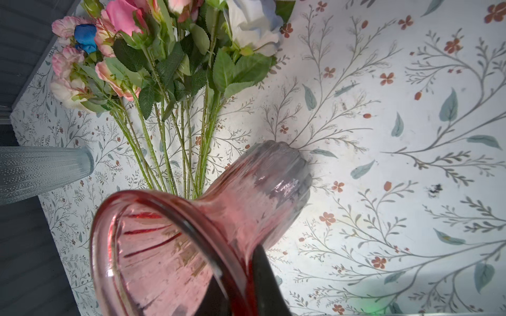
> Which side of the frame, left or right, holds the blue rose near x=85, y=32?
left
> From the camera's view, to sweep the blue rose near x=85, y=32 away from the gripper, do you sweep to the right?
no
